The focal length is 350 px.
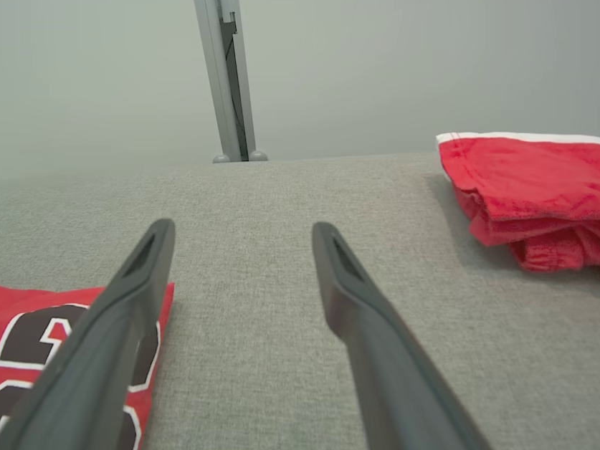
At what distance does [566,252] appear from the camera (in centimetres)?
22.3

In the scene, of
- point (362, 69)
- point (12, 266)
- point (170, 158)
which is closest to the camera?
point (12, 266)

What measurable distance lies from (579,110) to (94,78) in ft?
2.920

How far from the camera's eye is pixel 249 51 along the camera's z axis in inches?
24.06

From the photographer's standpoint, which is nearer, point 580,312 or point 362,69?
point 580,312

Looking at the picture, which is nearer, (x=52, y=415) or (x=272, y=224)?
(x=52, y=415)

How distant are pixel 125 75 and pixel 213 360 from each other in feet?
2.070

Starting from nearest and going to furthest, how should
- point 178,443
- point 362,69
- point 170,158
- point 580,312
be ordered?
point 178,443
point 580,312
point 362,69
point 170,158

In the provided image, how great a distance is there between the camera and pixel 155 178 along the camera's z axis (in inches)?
15.57

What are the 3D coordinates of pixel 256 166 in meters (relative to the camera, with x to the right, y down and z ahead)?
(-0.052, -0.070, 0.413)

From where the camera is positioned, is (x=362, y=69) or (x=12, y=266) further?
(x=362, y=69)

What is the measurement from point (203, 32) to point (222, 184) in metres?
0.380

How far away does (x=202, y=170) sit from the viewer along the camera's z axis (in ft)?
1.343

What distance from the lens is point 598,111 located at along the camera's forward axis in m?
0.665

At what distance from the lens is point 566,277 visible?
0.240 m

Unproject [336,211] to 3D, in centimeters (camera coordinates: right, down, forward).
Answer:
(3.0, -1.3, 30.8)

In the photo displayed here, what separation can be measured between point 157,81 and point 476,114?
1.946 ft

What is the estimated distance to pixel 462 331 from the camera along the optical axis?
208 millimetres

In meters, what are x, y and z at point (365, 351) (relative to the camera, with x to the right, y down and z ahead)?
(0.013, 0.025, 0.074)

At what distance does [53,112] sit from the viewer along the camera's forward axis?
65.4cm

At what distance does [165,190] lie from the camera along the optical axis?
36.2cm

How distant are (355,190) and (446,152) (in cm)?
8.1

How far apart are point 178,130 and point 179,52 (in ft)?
0.491
